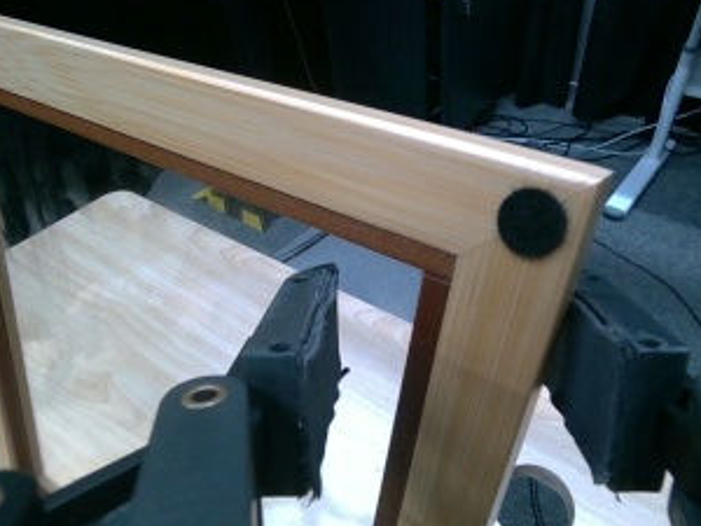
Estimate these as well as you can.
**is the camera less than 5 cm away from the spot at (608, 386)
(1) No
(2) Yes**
(1) No

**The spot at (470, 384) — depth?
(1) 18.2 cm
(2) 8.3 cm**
(2) 8.3 cm

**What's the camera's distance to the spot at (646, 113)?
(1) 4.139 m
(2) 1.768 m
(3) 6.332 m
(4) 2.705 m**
(2) 1.768 m

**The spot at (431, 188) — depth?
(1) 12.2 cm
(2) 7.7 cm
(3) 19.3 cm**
(2) 7.7 cm

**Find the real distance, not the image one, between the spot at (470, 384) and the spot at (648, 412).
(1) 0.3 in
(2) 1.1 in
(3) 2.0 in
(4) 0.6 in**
(2) 1.1 in

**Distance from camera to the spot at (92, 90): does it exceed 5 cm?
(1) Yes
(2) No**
(1) Yes

